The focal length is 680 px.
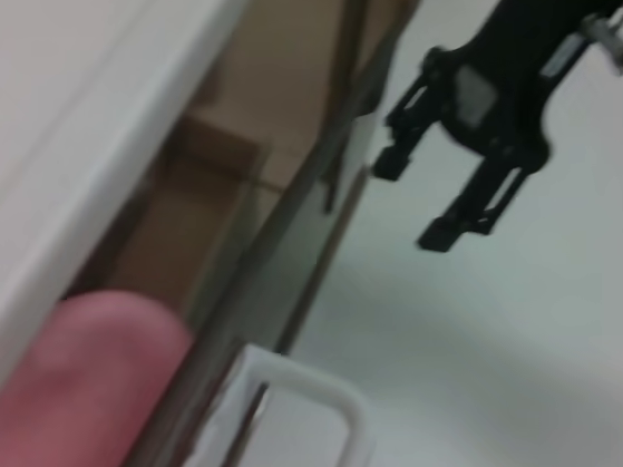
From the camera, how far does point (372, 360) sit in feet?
1.314

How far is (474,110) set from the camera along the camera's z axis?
14.81 inches

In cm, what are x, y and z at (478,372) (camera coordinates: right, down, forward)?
(9.9, 8.3, 40.2)

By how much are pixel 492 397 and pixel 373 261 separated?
4.24 inches

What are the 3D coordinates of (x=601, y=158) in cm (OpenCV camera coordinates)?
(20.1, -5.2, 47.9)

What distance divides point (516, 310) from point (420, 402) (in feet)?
0.284

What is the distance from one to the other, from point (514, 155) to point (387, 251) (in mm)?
108

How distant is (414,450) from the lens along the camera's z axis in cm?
37.9

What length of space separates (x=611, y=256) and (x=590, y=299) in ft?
0.115

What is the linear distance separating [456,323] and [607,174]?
0.159 m

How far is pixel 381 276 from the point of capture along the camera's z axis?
42.6 centimetres

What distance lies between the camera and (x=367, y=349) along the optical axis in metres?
0.403

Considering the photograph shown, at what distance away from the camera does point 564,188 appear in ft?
1.529

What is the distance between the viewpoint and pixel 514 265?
436 mm

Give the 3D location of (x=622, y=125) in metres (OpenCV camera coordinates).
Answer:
(0.222, -0.077, 0.492)

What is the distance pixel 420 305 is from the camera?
0.418 metres

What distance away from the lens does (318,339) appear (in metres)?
0.403

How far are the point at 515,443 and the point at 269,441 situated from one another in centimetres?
13.9
